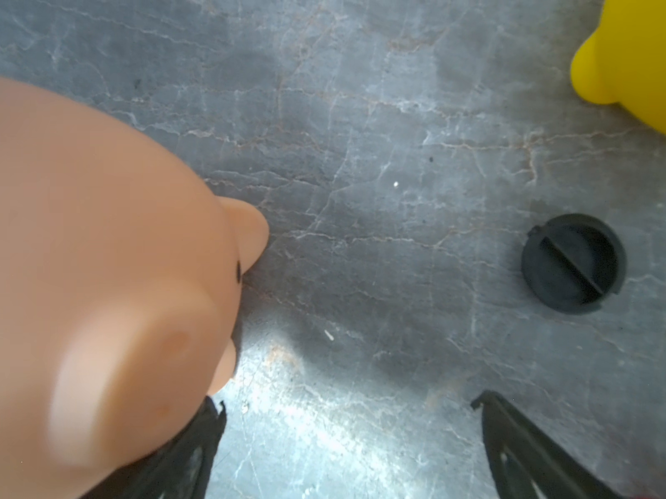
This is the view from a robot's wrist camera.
**Is pixel (558, 350) in excess of 160mm from the lens? True or false?**
false

**How far is pixel (172, 51) from pixel (558, 350)? Give it in mm. A rough figure will do. Just the number.**
225

**Is pixel (172, 51) more remote from the camera than pixel (172, 455)? True or false?**
true

